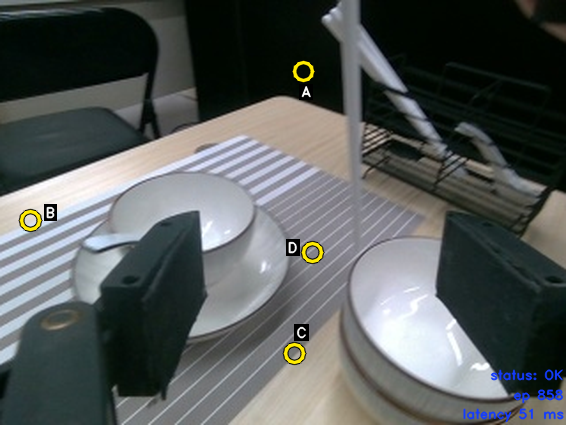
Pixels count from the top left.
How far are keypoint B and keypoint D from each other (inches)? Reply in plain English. Around 11.7 inches, point to point.
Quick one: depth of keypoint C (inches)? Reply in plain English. Its depth is about 11.6 inches.
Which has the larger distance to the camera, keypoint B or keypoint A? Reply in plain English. That would be keypoint A.
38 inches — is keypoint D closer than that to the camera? Yes.
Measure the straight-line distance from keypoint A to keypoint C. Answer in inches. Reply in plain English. 50.6 inches or so.
